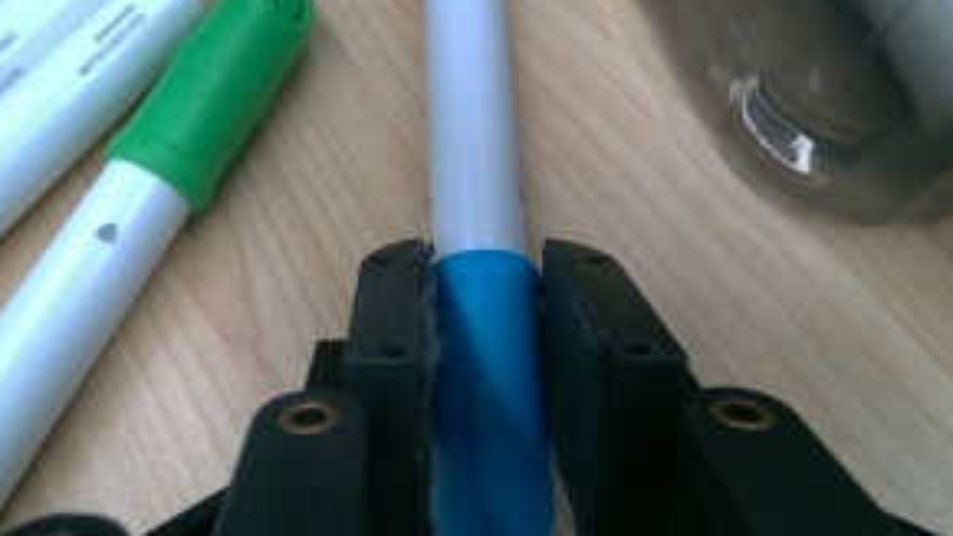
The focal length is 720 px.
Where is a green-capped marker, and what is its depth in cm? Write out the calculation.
Location: (208, 87)
Endpoints: (178, 51), (266, 109)
Span in pixels = √((266 - 178)² + (109 - 51)²) = 105 px
True span ≈ 1.7 cm
Depth = focal length · true span / span in pixels = 720 · 1.7 / 105 = 11.7 cm
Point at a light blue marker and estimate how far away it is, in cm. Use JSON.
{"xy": [474, 136], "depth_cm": 9.9}
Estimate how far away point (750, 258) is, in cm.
12.0
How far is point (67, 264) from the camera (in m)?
0.10
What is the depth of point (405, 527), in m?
0.08
